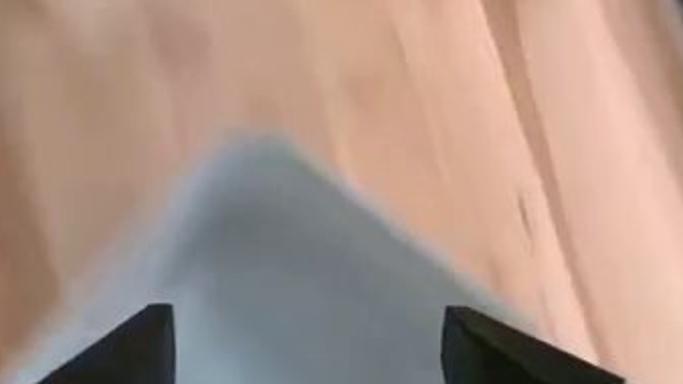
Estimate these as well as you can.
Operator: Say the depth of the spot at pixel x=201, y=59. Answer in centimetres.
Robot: 30.7 centimeters
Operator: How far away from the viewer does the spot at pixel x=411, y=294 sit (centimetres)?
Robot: 29.4 centimeters
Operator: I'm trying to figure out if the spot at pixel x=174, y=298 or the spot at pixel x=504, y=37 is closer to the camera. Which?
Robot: The spot at pixel x=174, y=298
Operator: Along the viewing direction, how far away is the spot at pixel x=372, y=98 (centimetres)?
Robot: 31.4 centimeters
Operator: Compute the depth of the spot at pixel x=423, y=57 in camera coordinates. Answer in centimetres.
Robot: 32.3 centimeters
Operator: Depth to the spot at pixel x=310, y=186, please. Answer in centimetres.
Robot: 29.5 centimeters
